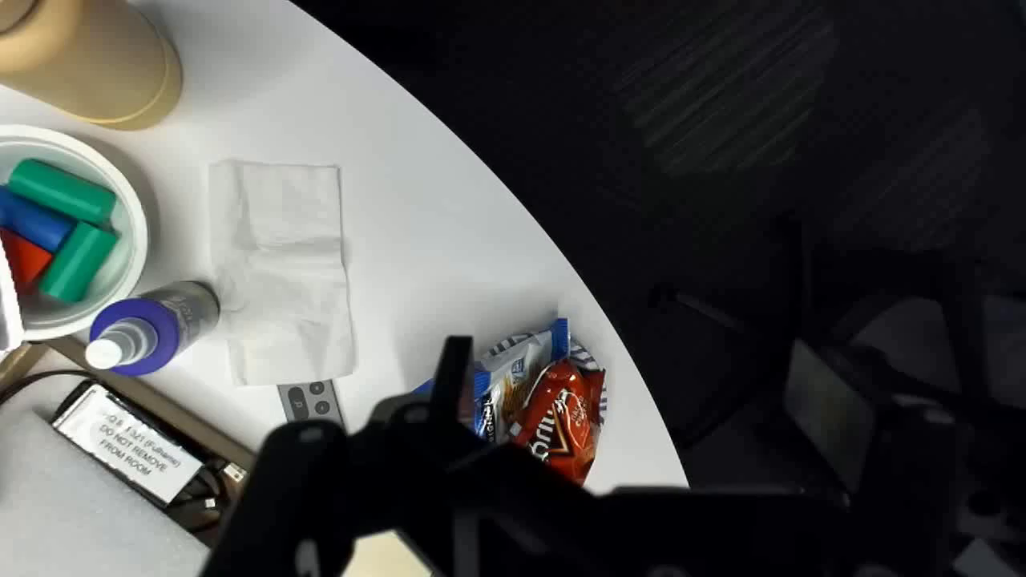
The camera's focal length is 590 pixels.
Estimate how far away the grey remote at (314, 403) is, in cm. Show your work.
Actual size ≈ 4.8 cm
Edge pixels: (283, 407), (336, 401)
Size in pixels = √((336 − 283)² + (407 − 401)²) = 53 px
Distance from the camera = focal length × actual size ÷ size in pixels = 590 × 4.8 ÷ 53 = 53.4 cm
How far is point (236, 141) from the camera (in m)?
0.504
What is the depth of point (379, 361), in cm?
56.5
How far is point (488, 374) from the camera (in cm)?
50.7
